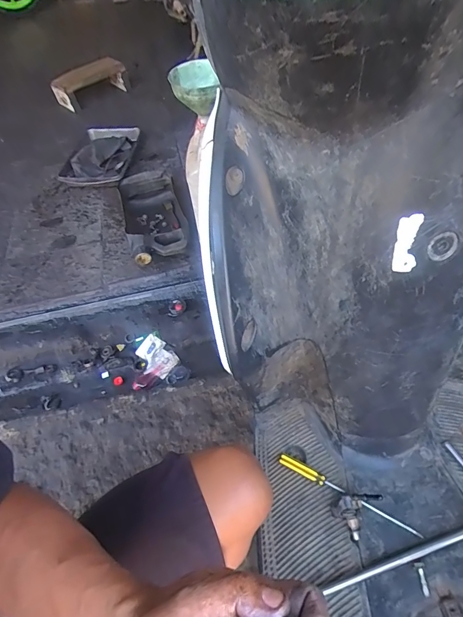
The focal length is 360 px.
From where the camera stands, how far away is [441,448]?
1.662 feet

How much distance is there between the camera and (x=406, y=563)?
1.370 feet

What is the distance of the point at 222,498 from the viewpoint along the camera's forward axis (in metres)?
0.407

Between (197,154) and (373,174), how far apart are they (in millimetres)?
673

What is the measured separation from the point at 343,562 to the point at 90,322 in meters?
0.822

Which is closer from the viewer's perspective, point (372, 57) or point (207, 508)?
point (372, 57)

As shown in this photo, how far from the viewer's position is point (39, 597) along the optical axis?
28.4 centimetres

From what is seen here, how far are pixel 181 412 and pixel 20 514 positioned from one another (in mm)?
504

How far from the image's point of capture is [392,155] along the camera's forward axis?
0.265 m

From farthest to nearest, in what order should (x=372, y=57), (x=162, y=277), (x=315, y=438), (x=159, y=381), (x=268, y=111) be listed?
(x=162, y=277), (x=159, y=381), (x=315, y=438), (x=268, y=111), (x=372, y=57)

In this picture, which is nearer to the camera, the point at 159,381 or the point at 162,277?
the point at 159,381

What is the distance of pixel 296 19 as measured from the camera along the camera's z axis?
0.618ft

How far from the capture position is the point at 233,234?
327 mm

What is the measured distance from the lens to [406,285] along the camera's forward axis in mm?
330

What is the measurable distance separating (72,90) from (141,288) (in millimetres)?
1280

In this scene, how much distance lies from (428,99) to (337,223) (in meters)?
0.111

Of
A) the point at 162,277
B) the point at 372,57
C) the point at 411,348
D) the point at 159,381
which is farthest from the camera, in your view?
the point at 162,277

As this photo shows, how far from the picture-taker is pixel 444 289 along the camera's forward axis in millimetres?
333

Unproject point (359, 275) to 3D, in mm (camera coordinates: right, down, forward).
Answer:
(120, -31, 340)

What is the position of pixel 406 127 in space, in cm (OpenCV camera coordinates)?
(12.1, -12.5, 25.0)

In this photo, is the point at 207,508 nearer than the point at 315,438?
Yes

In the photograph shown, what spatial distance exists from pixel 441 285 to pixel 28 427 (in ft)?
2.800

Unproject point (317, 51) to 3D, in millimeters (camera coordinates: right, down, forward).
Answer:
(48, -143, 202)
